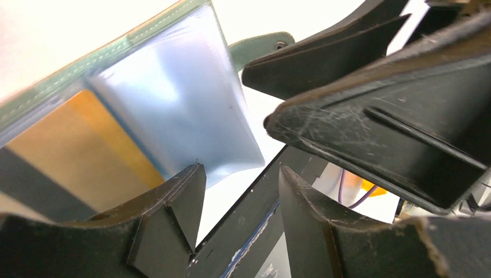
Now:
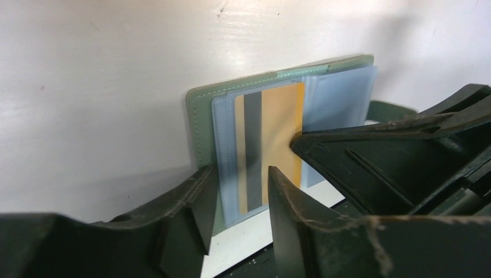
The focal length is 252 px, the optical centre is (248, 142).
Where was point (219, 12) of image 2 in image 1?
out of view
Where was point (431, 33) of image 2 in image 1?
out of view
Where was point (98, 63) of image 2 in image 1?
out of view
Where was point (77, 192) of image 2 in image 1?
out of view
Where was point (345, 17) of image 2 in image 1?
out of view
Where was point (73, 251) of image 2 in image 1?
on the gripper
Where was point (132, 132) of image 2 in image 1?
out of view
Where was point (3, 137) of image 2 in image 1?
out of view
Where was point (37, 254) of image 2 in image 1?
on the gripper
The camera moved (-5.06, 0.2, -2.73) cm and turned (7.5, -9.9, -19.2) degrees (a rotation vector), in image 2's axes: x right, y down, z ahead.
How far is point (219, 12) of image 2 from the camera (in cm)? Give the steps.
Match in image 1: out of view, so can't triangulate
Depth ≈ 11.7 cm
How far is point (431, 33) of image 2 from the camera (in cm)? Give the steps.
Match in image 1: out of view, so can't triangulate
Depth ≈ 25.5 cm
